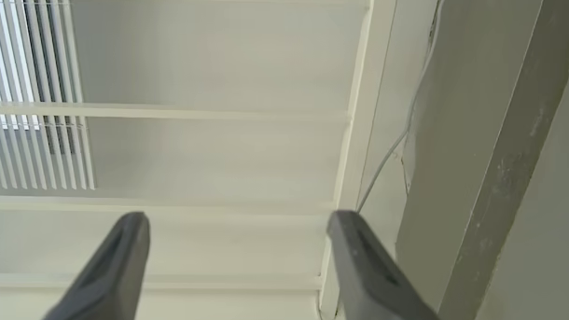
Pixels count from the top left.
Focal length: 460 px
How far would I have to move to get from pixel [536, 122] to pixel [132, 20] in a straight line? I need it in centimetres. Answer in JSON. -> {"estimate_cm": 75.8}
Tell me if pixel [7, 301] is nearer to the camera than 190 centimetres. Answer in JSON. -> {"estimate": true}
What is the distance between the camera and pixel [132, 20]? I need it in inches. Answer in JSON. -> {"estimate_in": 37.2}
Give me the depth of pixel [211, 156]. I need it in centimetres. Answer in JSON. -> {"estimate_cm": 107.3}
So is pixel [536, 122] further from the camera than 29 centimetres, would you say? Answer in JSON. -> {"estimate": true}
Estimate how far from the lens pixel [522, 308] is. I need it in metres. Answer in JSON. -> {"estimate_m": 0.747}
